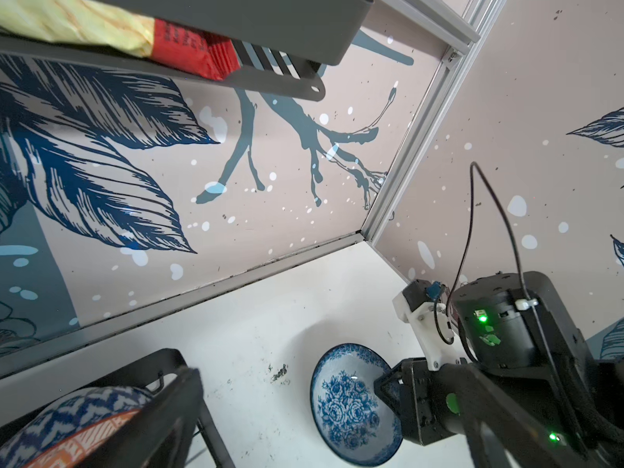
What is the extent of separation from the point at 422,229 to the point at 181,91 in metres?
0.52

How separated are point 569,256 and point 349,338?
0.38 meters

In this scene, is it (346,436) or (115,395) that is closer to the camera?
(115,395)

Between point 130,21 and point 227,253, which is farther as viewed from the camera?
point 227,253

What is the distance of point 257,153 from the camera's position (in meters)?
0.37

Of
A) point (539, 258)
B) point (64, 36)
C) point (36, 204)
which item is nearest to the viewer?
point (64, 36)

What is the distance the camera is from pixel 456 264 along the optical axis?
21.54 inches

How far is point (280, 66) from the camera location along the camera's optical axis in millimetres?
168

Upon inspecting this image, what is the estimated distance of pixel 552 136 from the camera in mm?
385

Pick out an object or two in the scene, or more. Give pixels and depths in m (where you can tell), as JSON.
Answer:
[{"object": "dark blue geometric bowl", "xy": [76, 408], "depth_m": 0.192}, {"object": "salmon-orange patterned bowl", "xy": [88, 442]}]

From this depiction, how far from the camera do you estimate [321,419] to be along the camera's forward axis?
0.32 metres

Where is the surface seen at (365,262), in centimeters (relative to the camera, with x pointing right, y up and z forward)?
(12.1, -5.8, 57.6)

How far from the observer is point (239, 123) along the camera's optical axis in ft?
1.08

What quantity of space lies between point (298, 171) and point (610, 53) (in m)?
0.46

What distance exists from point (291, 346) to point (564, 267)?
1.495ft

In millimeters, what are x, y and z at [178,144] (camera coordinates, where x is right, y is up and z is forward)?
(-148, 94, 303)

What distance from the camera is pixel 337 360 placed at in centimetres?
35.2

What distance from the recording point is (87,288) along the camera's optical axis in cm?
33.6
